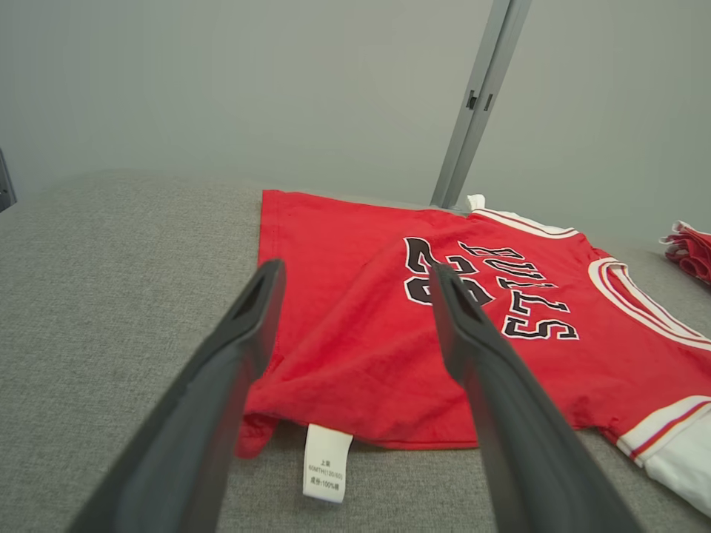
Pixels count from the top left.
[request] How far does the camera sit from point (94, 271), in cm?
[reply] 27.1 centimetres.
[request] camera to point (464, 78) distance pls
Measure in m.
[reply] 0.691 metres.
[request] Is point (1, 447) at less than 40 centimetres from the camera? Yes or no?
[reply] Yes.
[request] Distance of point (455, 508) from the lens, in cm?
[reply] 19.0 centimetres.
